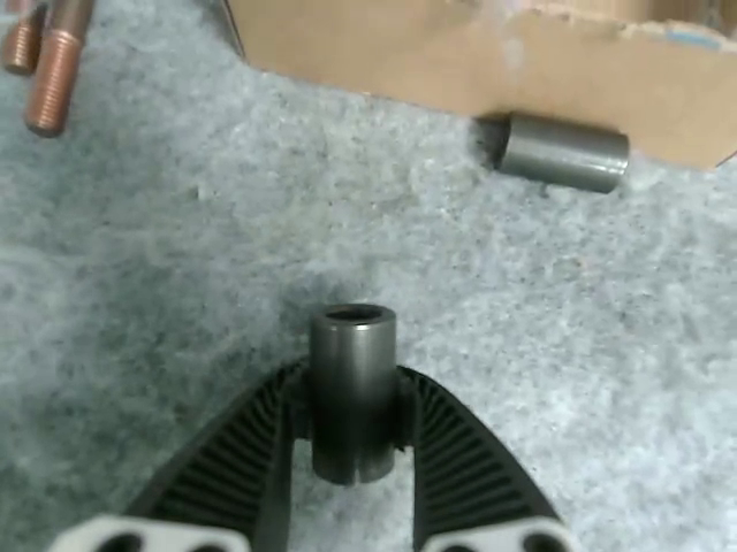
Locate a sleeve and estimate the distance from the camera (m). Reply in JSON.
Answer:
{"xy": [351, 339], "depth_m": 0.106}

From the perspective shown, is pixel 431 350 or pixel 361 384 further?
pixel 431 350

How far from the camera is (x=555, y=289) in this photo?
152mm

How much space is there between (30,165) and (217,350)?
7.9cm

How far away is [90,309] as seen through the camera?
141mm

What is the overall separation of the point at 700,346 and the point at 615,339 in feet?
0.083

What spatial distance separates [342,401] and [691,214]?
127mm

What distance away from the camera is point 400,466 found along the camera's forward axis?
13.5 cm

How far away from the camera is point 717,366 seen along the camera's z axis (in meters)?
0.149

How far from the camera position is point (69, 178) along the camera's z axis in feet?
0.496

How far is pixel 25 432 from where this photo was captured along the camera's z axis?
13.1 centimetres

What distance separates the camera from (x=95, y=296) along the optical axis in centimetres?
14.2

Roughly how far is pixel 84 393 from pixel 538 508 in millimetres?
115

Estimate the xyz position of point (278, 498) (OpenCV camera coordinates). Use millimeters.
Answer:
(-19, 39, 92)

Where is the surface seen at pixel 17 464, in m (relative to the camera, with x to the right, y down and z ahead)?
(-0.091, 0.047, 0.129)

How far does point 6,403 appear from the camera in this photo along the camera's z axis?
0.133m

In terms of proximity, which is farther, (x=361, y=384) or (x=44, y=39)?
(x=44, y=39)
